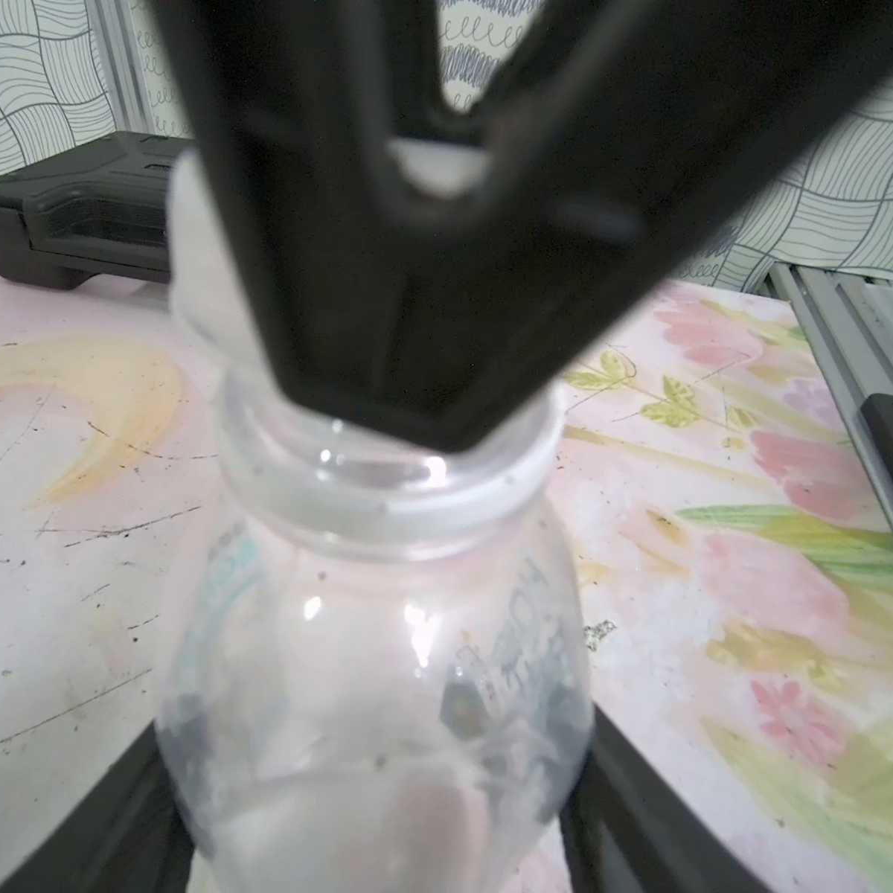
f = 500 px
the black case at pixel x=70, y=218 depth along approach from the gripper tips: 33.0 cm
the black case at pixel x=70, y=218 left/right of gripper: left
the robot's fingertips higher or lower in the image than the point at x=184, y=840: higher
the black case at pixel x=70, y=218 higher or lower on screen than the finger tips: higher
